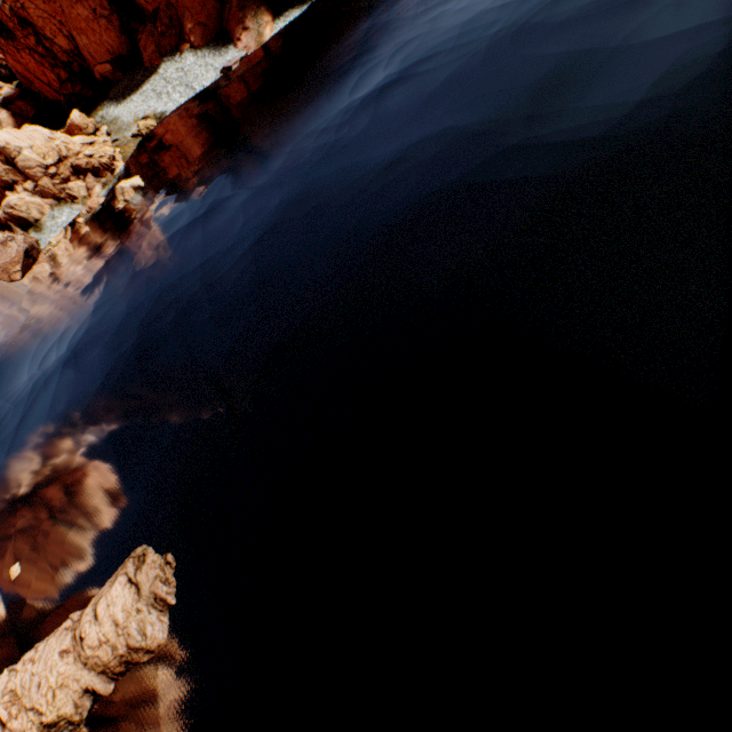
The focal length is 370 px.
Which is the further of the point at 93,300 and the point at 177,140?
the point at 177,140

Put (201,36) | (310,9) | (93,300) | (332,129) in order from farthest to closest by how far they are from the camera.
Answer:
1. (201,36)
2. (310,9)
3. (93,300)
4. (332,129)

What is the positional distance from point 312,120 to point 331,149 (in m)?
4.14

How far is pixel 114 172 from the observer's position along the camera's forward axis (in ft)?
103

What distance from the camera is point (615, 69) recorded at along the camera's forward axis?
10758mm

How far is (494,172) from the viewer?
10.7 m

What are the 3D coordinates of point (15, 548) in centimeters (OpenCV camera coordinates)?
(-1094, 569, 1142)

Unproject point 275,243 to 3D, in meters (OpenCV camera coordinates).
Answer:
(-3.51, -4.74, 14.11)

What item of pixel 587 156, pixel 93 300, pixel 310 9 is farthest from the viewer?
pixel 310 9

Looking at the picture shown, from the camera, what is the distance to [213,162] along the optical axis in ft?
72.0

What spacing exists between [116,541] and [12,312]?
76.9 ft

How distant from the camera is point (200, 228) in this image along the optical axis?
17875 mm

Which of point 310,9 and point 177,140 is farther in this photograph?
point 310,9

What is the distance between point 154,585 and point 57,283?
76.5 ft

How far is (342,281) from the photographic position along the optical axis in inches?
440

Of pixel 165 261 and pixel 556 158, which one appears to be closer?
pixel 556 158

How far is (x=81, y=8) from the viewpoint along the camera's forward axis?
41656 millimetres

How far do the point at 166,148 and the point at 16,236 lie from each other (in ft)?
41.7

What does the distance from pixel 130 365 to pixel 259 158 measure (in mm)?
12501

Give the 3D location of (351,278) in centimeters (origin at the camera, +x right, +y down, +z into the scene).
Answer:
(-43, -264, 1106)

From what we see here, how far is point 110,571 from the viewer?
30.5 ft

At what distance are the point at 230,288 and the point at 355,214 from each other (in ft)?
17.7

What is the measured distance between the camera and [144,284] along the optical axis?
17.3 metres
